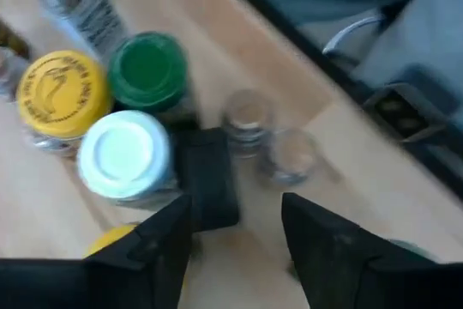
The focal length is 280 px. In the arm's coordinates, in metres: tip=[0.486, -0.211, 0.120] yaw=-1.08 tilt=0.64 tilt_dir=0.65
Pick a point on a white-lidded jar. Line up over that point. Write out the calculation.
White-lidded jar: at (124, 160)
Where the gripper would land: (242, 213)
Error right in the picture ≈ -0.055 m
Error up in the picture ≈ 0.024 m
Picture right, in the arm's axes = (cos(yaw), sin(yaw)) = (cos(-1.08), sin(-1.08)) = (0.471, -0.882)
Picture up, in the arm's axes = (-sin(yaw), cos(yaw)) = (0.882, 0.471)
Move = error right · picture right + error up · picture up = -0.055 · (0.471, -0.882) + 0.024 · (0.882, 0.471) = (-0.005, 0.060) m
Target = tip + move = (0.486, -0.211) + (-0.005, 0.060) = (0.481, -0.151) m
Length of the move = √((-0.005)² + 0.060²) = 0.060 m
Lined up already (within 0.02 m)? 0.060 ≥ 0.02, so no
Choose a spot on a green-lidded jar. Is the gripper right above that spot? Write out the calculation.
Green-lidded jar: at (149, 78)
Where the gripper would land: (242, 213)
Error right in the picture ≈ -0.045 m
Error up in the picture ≈ 0.068 m
Picture right, in the arm's axes = (cos(yaw), sin(yaw)) = (cos(-1.08), sin(-1.08)) = (0.471, -0.882)
Picture up, in the arm's axes = (-sin(yaw), cos(yaw)) = (0.882, 0.471)
Move = error right · picture right + error up · picture up = -0.045 · (0.471, -0.882) + 0.068 · (0.882, 0.471) = (0.039, 0.072) m
Target = tip + move = (0.486, -0.211) + (0.039, 0.072) = (0.525, -0.139) m
Length of the move = √(0.039² + 0.072²) = 0.082 m
Lined up (within 0.02 m)? 0.082 ≥ 0.02, so no
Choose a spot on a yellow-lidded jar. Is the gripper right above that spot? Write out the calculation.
Yellow-lidded jar: at (63, 94)
Where the gripper would land: (242, 213)
Error right in the picture ≈ -0.090 m
Error up in the picture ≈ 0.059 m
Picture right, in the arm's axes = (cos(yaw), sin(yaw)) = (cos(-1.08), sin(-1.08)) = (0.471, -0.882)
Picture up, in the arm's axes = (-sin(yaw), cos(yaw)) = (0.882, 0.471)
Move = error right · picture right + error up · picture up = -0.090 · (0.471, -0.882) + 0.059 · (0.882, 0.471) = (0.010, 0.107) m
Target = tip + move = (0.486, -0.211) + (0.010, 0.107) = (0.496, -0.104) m
Length of the move = √(0.010² + 0.107²) = 0.107 m
Lined up (within 0.02 m)? 0.107 ≥ 0.02, so no
